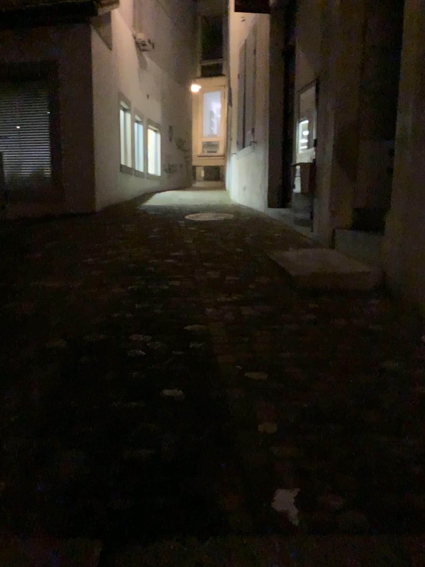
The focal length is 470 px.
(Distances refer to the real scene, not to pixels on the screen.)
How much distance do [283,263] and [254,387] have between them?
184 centimetres

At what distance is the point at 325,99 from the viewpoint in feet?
14.7

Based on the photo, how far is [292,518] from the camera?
142cm

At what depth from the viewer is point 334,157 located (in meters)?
4.46

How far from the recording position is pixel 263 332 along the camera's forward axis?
8.75 feet

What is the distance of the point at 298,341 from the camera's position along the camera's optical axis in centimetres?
258

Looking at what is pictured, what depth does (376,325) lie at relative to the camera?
2.74 metres

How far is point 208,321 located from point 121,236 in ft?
7.93

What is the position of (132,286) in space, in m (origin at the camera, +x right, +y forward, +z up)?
(-0.56, 3.36, -0.06)

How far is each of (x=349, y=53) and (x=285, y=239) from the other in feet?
5.97

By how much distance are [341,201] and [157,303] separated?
7.60ft

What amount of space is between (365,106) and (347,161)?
1.64ft

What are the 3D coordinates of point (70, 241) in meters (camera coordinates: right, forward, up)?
(-1.39, 4.68, 0.35)

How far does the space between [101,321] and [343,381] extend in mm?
1378

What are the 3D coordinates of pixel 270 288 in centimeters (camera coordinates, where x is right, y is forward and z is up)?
(41, 335, -8)

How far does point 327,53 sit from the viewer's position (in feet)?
14.4

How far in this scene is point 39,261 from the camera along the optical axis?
3.93m

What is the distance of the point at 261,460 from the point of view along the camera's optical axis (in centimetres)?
166
